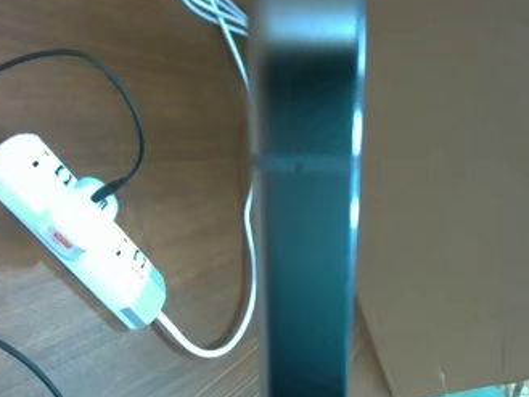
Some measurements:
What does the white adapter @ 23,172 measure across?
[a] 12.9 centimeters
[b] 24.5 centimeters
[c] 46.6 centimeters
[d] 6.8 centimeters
[d]
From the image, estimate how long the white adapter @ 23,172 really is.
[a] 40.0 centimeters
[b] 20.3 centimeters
[b]
